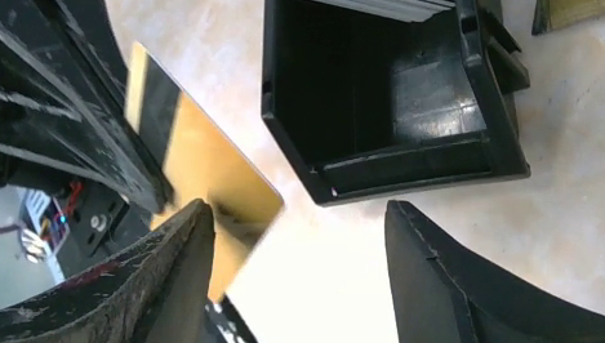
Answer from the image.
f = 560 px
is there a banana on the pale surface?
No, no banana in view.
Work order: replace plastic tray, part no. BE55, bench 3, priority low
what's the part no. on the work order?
BE55
Determine whether the card at (200,157) is located at a distance greater than 30 cm from the camera.
no
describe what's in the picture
Two dark gripper fingers reach over a pale surface toward a black open-fronted tray, with a tan flat piece and other black parts on the left.
Find the distance between point (132,298) and the camera. Use cm. Leave out the unit.
8.7
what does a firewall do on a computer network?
It filters network traffic, allowing or blocking it according to set rules.
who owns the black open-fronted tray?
Can't tell from the photo.
Is it point (392,219) or point (582,219) that's closer to the camera?
point (392,219)
